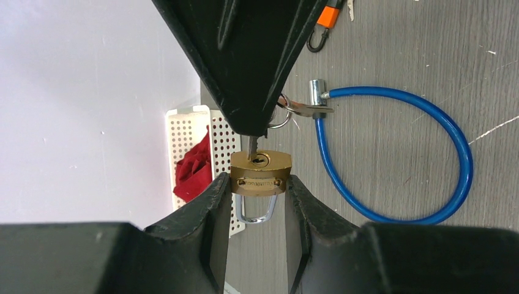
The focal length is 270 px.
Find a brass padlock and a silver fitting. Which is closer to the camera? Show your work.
Brass padlock: pixel (260, 174), depth ≈ 12.7 cm
Silver fitting: pixel (317, 85), depth ≈ 40.5 cm
Comparison: 12.7 < 40.5
Closer to the camera: brass padlock
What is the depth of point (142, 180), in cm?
65.3
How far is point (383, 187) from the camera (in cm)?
36.4
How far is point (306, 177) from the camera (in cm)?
46.3
